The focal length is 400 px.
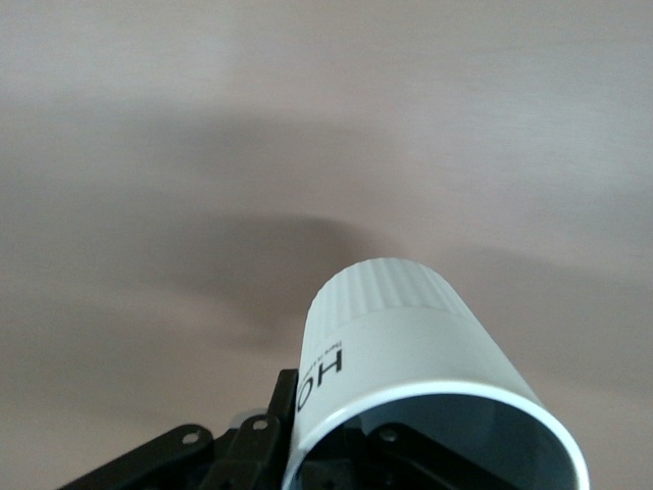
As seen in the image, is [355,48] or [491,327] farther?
[491,327]

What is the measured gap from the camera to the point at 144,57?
26.0 cm

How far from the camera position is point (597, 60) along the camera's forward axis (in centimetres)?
23.0

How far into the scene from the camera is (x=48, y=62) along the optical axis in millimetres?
266

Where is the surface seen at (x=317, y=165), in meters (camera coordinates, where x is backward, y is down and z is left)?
(-0.268, -0.055, 0.008)

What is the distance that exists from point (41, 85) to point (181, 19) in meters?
0.111

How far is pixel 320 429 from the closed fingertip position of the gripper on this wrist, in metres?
0.066

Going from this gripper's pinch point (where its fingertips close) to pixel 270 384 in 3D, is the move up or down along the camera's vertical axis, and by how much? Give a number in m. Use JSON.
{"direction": "down", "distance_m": 0.052}

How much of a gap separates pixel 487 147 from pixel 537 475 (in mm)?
189

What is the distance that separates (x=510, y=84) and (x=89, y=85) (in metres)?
0.277

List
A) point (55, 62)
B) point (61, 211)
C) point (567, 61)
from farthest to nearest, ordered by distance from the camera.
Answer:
point (61, 211) → point (55, 62) → point (567, 61)

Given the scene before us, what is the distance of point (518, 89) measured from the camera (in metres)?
0.240

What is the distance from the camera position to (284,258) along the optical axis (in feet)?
0.945

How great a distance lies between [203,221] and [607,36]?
28.0cm

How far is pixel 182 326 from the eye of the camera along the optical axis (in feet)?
1.032

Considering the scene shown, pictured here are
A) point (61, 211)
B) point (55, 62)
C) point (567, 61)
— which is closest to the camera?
point (567, 61)

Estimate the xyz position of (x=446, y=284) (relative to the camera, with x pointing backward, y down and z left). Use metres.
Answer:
(-0.167, 0.016, -0.050)

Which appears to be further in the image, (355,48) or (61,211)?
(61,211)

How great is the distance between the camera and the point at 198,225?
29.0cm

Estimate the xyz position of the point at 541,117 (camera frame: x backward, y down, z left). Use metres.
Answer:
(-0.242, -0.080, -0.131)

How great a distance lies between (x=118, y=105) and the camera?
27.1 centimetres

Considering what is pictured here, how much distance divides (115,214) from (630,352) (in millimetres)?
387

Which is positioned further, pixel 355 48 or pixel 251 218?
pixel 251 218

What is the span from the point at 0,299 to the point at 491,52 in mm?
414

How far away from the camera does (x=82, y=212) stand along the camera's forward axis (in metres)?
0.296

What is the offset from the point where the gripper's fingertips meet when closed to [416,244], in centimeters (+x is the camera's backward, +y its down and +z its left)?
(-11.0, -6.1, -7.2)

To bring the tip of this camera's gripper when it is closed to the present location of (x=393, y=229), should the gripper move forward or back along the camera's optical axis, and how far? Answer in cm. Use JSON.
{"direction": "forward", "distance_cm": 11.0}
